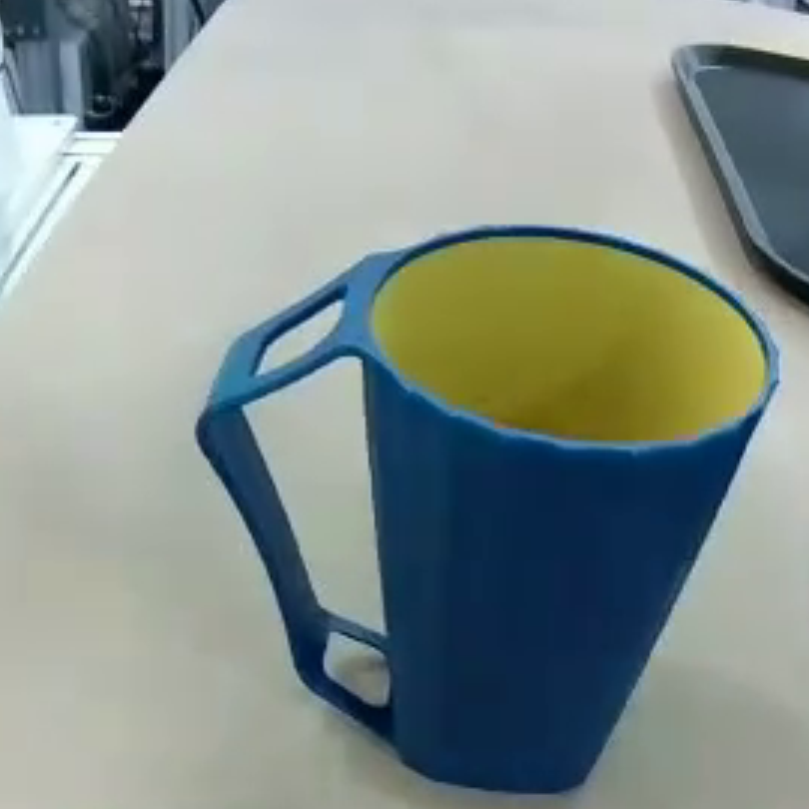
Query: From this photo, how wide is the blue cup @ column 534, row 543? Use a full sentence.
Result: The real width of the blue cup @ column 534, row 543 is roughly 4.0 in.
Query: Quick one: depth of the blue cup @ column 534, row 543? Use a full sentence.
Result: The camera sees the blue cup @ column 534, row 543 at a depth of 7.4 in.
Query: Estimate how far from the lens the worktop @ column 40, row 543 is. Use a full sentence.
Result: The worktop @ column 40, row 543 has a depth from the camera of 12.0 in.
